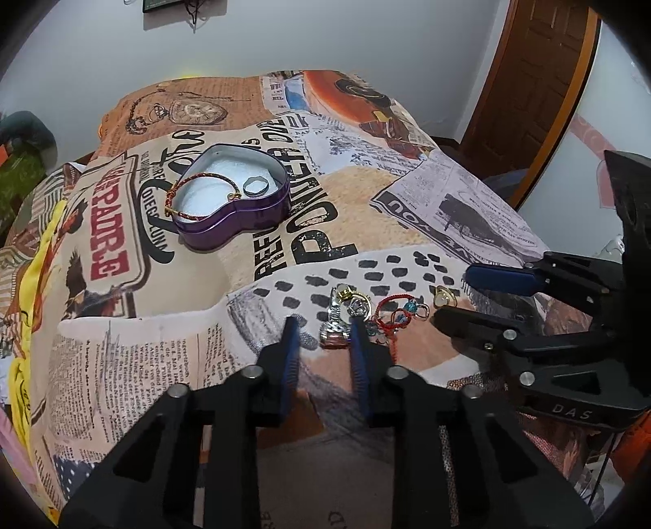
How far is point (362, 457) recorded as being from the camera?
79 mm

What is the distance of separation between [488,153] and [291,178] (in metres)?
2.02

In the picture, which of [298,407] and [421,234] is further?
[421,234]

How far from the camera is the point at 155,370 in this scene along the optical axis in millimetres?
115

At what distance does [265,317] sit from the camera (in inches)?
5.11

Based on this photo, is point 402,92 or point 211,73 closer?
point 211,73

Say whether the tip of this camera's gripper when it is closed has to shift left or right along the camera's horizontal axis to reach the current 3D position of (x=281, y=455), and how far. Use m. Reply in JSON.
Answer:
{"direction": "left", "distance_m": 0.018}

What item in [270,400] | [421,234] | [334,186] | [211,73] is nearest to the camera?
[270,400]

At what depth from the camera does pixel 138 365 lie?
11.3cm

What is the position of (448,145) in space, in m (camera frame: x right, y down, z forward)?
(1.101, -1.049, 1.877)

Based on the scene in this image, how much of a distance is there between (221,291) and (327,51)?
4.791ft

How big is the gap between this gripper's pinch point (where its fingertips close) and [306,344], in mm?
15

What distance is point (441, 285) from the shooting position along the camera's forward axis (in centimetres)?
15.7

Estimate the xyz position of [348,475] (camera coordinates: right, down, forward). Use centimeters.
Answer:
(0.9, 8.4, 7.2)

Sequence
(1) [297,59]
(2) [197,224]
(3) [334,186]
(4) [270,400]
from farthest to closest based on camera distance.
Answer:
1. (1) [297,59]
2. (3) [334,186]
3. (2) [197,224]
4. (4) [270,400]

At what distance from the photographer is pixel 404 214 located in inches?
8.27

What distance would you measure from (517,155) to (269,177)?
6.378ft

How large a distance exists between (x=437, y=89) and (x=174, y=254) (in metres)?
2.02

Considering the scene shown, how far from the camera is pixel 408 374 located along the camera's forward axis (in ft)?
0.25

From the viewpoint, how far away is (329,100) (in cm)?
54.2

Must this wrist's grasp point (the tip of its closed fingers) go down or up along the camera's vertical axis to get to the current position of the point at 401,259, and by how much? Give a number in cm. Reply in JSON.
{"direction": "up", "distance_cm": 3.7}

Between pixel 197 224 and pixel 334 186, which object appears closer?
pixel 197 224

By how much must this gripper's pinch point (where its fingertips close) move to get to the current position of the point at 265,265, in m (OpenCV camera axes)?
(-0.040, -0.033, 0.032)

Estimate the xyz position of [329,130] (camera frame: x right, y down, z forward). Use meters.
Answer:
(0.005, -0.191, 0.328)

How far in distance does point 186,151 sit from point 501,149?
2038mm

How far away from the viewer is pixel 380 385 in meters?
0.07

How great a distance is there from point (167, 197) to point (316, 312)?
0.15 meters
